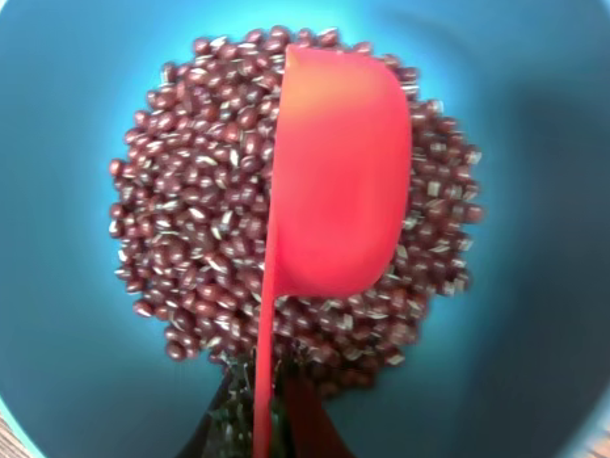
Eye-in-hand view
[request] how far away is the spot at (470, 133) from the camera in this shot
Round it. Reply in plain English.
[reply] In camera coordinates, the spot at (470, 133) has a depth of 5 in.
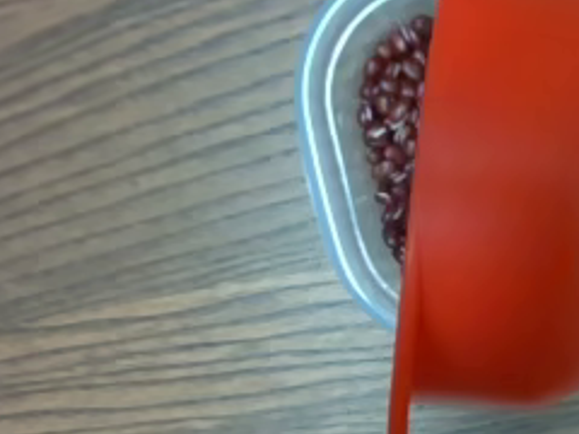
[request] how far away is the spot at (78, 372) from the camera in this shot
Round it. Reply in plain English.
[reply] In camera coordinates, the spot at (78, 372) has a depth of 13 in.
